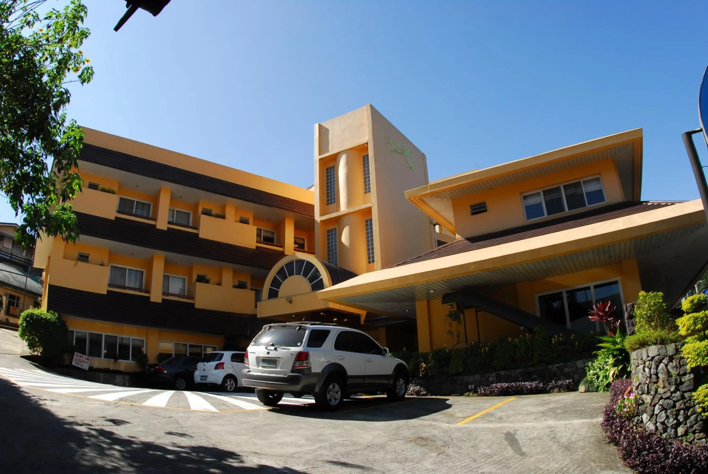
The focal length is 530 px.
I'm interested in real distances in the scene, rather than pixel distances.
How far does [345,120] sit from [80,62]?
21.4 meters

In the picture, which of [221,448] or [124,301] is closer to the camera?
[221,448]

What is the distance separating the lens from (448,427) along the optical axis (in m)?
10.1

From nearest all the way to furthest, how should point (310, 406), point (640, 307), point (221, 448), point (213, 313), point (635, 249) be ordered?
point (221, 448)
point (640, 307)
point (310, 406)
point (635, 249)
point (213, 313)

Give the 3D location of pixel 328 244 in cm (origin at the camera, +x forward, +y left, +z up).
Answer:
(2952, 141, -42)

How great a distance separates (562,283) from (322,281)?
33.4ft

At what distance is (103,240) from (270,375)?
17.6 meters

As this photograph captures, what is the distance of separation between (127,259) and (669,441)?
25694 millimetres

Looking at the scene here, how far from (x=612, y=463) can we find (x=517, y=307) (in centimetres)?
1050

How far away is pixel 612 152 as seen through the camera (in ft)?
59.0

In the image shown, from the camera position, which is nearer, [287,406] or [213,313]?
[287,406]

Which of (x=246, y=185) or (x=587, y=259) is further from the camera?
(x=246, y=185)

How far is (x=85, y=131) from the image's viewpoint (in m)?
26.3

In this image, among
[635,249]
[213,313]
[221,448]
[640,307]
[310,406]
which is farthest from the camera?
[213,313]

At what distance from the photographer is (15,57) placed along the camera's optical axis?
8.83 m

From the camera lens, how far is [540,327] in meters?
15.5

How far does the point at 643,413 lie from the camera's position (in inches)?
329

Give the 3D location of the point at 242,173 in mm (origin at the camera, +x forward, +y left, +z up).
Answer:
(30750, 6478, 3724)

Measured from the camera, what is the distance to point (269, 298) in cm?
2578

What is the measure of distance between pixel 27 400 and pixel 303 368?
5168 millimetres

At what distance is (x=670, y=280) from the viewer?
70.3 feet

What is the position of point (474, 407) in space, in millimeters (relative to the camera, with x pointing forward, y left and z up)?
(12594, -2867, -4068)

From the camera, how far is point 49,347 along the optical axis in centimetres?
2153
